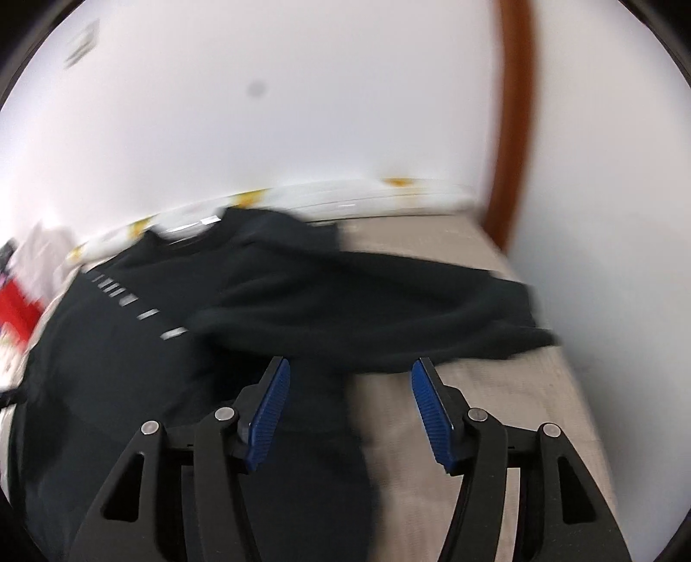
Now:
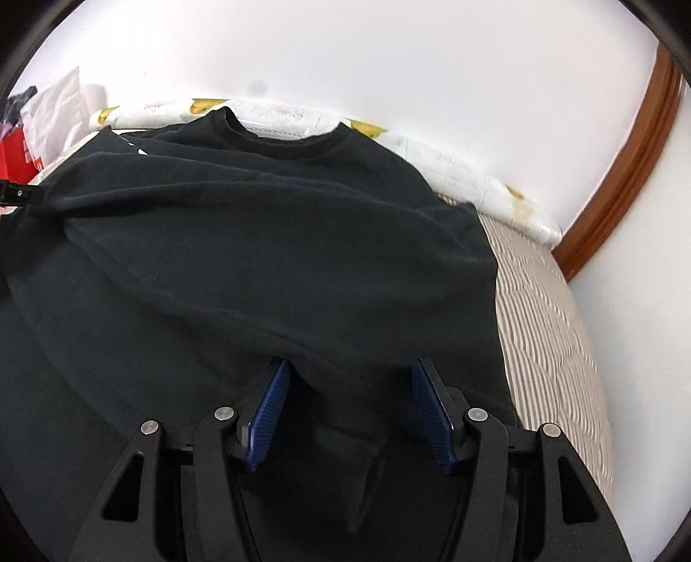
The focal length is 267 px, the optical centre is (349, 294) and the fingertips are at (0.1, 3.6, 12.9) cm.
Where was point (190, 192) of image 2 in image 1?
[142, 306]
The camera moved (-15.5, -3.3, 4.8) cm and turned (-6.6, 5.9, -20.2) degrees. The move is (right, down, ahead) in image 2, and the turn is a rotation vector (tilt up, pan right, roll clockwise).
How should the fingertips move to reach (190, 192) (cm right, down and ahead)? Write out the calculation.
In image 1: (142, 306)
Lens distortion: too large to triangulate
Depth ≈ 16.0 cm
Right of the camera ≈ -11.7 cm
Down from the camera ≈ -7.5 cm
Offset = (right, down, depth) − fingertips = (-11.7, -7.5, 16.0) − (0.1, 3.6, 12.9) = (-11.8, -11.1, 3.1) cm
If I closed now, would that point be between the fingertips? no
